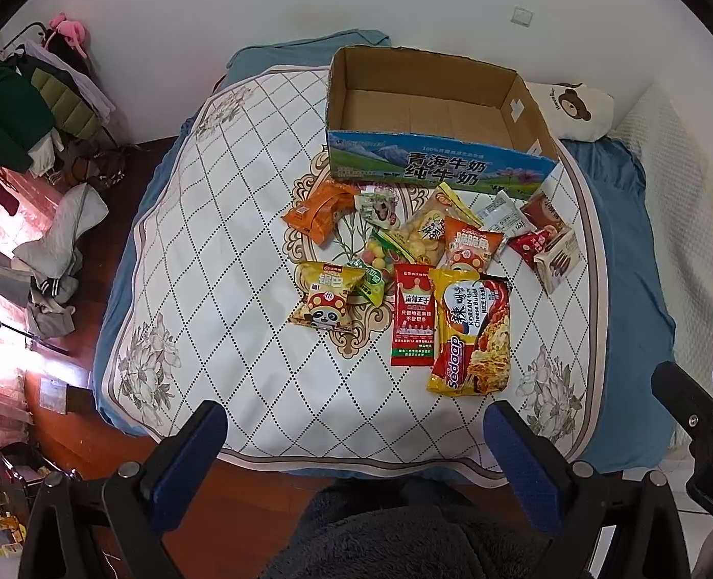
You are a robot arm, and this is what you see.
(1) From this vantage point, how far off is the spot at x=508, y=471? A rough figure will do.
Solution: It's about 8 cm away.
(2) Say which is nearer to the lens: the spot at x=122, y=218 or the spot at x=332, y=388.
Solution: The spot at x=332, y=388, I think.
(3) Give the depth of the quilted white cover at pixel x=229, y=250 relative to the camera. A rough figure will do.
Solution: 42 cm from the camera.
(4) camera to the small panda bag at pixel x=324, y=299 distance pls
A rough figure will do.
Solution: I'd estimate 38 cm.
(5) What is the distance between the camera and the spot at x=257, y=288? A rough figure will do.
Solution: About 41 cm from the camera.
